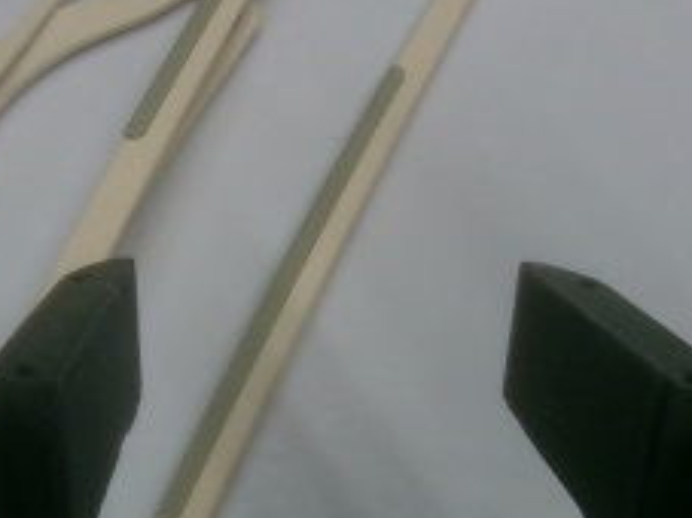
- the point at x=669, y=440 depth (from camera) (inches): 2.9
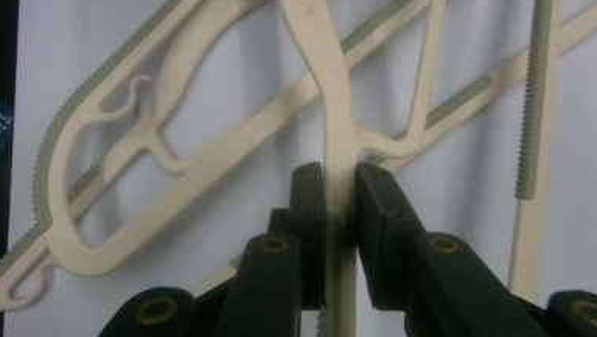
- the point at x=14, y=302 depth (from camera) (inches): 6.0
